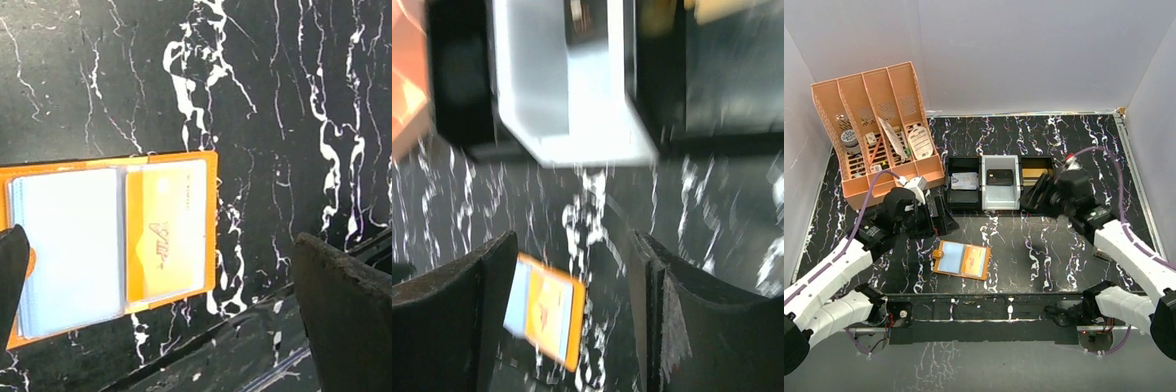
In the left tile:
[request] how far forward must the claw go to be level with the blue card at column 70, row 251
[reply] 5.4 cm
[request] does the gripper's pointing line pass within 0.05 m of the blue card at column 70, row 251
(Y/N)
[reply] N
